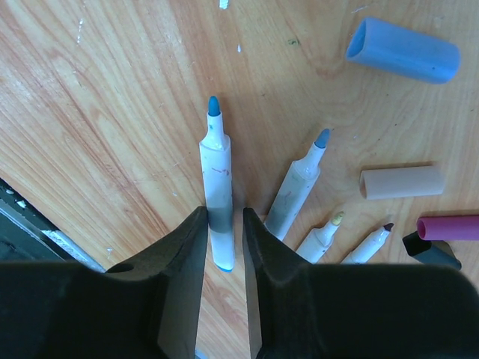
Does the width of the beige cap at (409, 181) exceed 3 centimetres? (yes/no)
no
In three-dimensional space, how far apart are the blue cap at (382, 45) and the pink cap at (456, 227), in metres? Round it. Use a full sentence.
The distance of the blue cap at (382, 45) from the pink cap at (456, 227) is about 0.10 metres.
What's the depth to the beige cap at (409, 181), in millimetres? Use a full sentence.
The camera sees the beige cap at (409, 181) at a depth of 119 millimetres.
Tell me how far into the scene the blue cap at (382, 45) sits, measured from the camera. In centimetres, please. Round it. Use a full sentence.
Along the camera's viewing axis, the blue cap at (382, 45) is 8 centimetres out.
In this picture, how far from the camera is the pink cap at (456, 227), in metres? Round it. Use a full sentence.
The estimated depth of the pink cap at (456, 227) from the camera is 0.14 metres.
